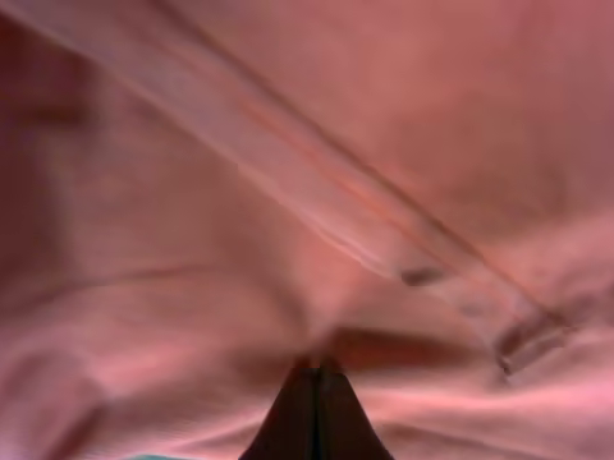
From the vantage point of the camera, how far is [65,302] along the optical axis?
0.10 metres

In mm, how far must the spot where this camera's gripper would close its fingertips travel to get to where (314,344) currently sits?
9

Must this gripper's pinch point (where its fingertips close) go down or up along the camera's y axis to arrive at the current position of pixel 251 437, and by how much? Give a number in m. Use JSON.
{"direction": "down", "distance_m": 0.022}

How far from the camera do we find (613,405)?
0.12 meters

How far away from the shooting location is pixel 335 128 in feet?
0.27

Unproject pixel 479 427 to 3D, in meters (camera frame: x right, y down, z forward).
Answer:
(0.049, 0.057, 0.117)

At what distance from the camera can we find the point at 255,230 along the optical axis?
9.2cm

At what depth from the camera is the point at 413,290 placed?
0.10 metres

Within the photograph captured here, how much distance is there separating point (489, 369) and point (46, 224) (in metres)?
0.11

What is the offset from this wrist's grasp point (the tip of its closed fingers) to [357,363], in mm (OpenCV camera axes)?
(10, 0, 8)

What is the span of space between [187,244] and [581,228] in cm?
8.7

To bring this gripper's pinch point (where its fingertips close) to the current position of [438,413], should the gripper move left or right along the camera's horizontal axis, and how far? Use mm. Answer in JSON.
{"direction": "right", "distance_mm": 34}

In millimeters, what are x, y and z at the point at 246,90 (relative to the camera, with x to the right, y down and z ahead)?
(-11, -27, 79)

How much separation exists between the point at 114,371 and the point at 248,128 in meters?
0.07

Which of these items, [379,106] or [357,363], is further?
[357,363]

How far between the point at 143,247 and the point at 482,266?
0.252 ft

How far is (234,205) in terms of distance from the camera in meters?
0.09

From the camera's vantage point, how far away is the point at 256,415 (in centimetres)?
10.7

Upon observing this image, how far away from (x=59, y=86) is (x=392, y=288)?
80mm

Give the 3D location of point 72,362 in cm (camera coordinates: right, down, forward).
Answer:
(-5.8, 3.3, 10.4)

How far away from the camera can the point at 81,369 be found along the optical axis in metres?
0.10

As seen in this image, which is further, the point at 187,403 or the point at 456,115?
the point at 187,403

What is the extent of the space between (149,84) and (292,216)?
0.04 meters

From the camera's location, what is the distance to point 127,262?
94 mm
